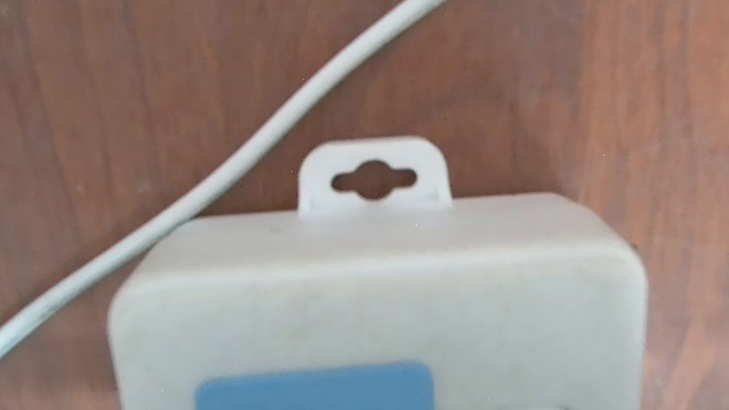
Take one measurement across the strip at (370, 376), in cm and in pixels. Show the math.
Actual span ~ 7.6 cm
Edge pixels: (116, 376), (642, 376)
Span in pixels = 642 - 116 = 526 px
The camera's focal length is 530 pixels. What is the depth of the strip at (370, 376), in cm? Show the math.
Depth = focal length * actual span / span in pixels = 530 * 7.6 / 526 = 7.7 cm
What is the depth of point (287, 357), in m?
0.075
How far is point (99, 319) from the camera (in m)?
0.100
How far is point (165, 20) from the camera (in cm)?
9.0
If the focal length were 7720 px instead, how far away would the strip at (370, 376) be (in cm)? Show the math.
Depth = focal length * actual span / span in pixels = 7720 * 7.6 / 526 = 111.5 cm
